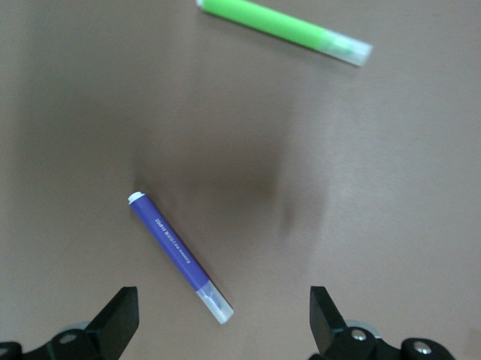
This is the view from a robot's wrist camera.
To line up with the gripper, the purple pen at 146,210 must be moved to the right in this image.
On the horizontal axis of the image, the green pen at 249,14 is positioned relative to the gripper on the right.
In this shot, the vertical image direction of the purple pen at 146,210 with respect to the green pen at 249,14 is down.
